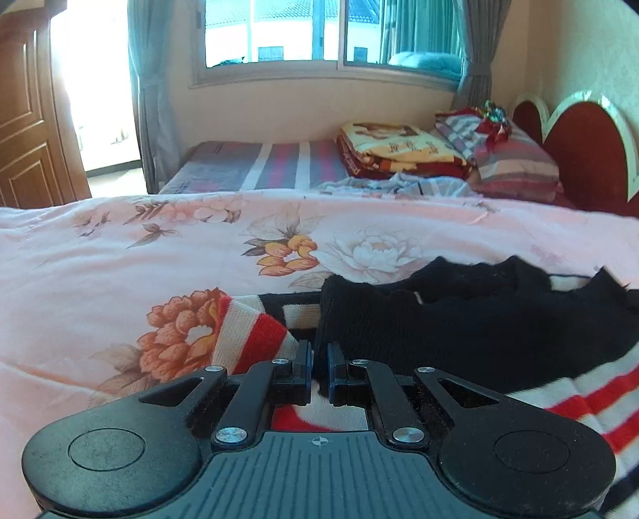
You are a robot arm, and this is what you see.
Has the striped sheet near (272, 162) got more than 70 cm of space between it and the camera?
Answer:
Yes
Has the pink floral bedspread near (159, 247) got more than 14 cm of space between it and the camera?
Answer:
Yes
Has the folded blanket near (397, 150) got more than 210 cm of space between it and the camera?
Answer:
No
